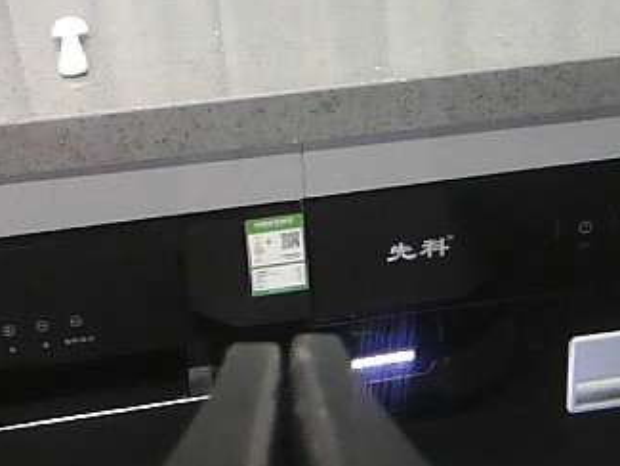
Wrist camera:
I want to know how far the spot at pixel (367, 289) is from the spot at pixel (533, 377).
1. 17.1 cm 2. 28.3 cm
1
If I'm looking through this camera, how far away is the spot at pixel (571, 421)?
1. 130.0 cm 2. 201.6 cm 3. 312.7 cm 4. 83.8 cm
4
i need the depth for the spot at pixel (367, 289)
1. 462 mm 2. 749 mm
2
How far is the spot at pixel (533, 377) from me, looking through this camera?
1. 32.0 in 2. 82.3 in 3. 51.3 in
1
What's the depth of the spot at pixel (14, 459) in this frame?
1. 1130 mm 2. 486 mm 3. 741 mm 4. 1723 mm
3
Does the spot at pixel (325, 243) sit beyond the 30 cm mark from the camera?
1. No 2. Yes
2
